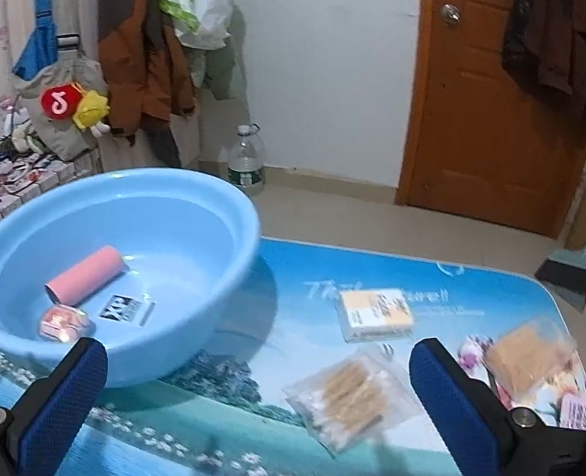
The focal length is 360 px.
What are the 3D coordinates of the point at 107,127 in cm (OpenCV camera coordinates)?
(-52.2, -31.5, 89.1)

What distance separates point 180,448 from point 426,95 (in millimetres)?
1507

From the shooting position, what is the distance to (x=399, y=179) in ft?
5.250

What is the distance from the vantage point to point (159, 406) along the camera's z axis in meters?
0.238

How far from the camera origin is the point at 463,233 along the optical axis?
4.923 ft

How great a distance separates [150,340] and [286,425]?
0.403ft

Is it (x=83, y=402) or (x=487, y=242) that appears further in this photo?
(x=487, y=242)

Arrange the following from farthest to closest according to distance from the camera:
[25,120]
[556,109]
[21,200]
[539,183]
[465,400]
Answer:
[539,183] → [556,109] → [25,120] → [21,200] → [465,400]

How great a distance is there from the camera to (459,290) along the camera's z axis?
0.372m

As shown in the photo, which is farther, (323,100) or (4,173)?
(323,100)

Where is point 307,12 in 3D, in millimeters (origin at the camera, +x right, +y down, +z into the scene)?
(81, -940, 1292)

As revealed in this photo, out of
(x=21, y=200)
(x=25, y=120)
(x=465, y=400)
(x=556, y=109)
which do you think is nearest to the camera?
(x=465, y=400)

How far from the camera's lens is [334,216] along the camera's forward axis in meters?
1.557

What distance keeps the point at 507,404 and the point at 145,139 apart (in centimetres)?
136.8

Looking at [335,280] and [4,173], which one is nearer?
[335,280]

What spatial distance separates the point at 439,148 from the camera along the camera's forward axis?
1463 millimetres

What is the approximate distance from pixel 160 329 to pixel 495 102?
156.9 centimetres

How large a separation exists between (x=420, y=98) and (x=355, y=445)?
1444mm

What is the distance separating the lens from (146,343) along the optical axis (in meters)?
0.178

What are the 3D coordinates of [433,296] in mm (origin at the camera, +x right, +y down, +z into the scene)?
(152, 63, 363)

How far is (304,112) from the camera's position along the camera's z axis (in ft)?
5.115

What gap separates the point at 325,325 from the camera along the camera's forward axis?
325 mm

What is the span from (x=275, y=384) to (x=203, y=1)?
111.9cm
